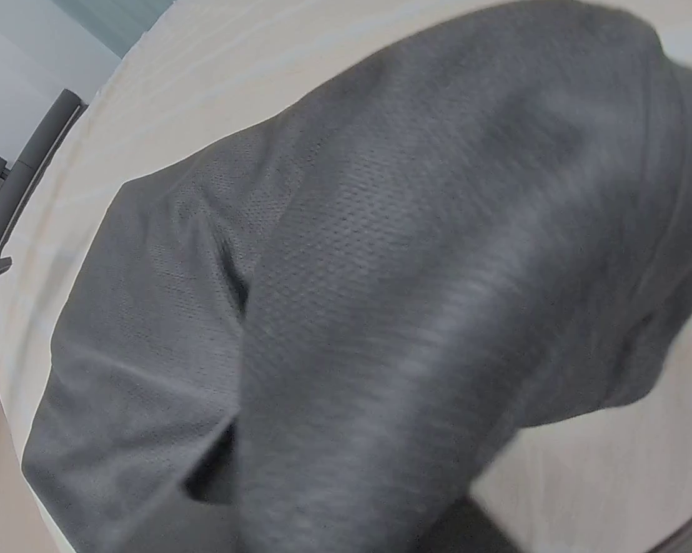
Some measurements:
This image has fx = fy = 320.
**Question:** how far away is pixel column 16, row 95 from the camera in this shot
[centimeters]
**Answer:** Roughly 119.8 centimeters from the viewpoint.

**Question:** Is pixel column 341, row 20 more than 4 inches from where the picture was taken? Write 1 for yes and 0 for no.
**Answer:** 1

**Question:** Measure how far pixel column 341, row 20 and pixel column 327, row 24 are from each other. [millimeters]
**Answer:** 12 millimeters

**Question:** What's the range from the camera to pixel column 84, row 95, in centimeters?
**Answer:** Looks like 152.8 centimeters.

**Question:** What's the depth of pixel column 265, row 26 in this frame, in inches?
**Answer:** 9.0 inches or so.

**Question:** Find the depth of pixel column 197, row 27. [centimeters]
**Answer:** 37.5 centimeters, roughly.

